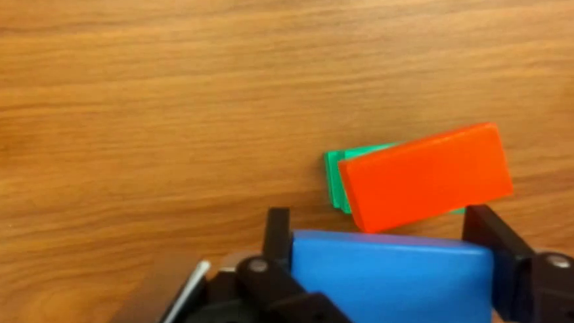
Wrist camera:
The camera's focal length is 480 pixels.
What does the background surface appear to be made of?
Wood or a wood-grain laminate.
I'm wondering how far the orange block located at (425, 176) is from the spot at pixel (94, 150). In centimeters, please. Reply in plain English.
Around 19 cm, point to point.
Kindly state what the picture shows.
The picture shows a gripper holding a blue block above a wood-grain surface, near a red-orange block that partly covers a green object.
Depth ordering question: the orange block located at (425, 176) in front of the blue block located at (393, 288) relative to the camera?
No
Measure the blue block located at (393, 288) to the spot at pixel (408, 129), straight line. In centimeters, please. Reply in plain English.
Estimated: 15 cm.
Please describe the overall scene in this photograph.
A dark gripper at the bottom of the view holds a blue block between its fingers. Beyond it, a red-orange block lies over something green, of which only the edges are visible. The surrounding brown surface has a visible wood grain and is otherwise largely bare.
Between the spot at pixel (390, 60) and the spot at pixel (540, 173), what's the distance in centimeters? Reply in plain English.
11 cm
